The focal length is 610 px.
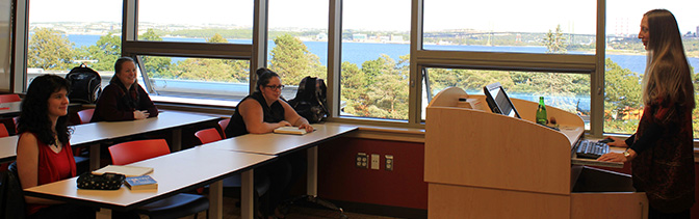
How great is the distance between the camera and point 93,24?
6.78 m

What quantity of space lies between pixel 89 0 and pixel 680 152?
239 inches

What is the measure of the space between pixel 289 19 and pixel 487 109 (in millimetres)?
2360

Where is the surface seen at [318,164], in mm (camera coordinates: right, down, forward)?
(-270, 486, 5355)

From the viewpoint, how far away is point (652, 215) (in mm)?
3062

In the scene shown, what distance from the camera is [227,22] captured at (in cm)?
605

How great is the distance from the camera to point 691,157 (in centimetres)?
305

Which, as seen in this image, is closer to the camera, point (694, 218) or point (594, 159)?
point (594, 159)

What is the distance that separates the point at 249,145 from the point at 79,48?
3.92 meters

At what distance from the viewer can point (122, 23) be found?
21.2ft

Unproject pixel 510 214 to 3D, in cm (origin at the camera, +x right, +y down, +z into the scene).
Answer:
(85, 56, 322)

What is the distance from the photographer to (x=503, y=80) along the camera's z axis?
505cm

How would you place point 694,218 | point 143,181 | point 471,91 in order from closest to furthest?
point 143,181 < point 694,218 < point 471,91

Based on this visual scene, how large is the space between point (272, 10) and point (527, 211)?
3.49 metres

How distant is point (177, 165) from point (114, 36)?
383cm

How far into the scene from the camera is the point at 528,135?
3.10 metres

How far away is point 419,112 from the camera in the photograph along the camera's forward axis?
527 cm

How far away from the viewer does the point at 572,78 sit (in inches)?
191

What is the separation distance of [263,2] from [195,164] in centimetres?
277

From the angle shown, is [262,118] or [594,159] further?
[262,118]

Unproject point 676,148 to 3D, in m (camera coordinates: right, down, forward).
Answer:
(1.60, 0.19, 2.98)

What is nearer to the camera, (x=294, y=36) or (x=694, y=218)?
(x=694, y=218)

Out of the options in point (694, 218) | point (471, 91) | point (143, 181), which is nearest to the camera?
point (143, 181)
